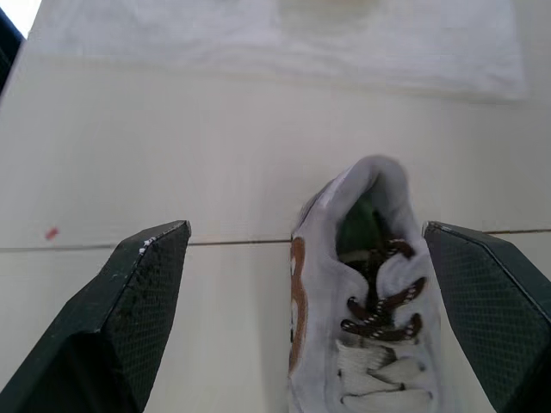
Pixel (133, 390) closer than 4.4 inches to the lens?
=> Yes
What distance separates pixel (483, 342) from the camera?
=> About 72 millimetres
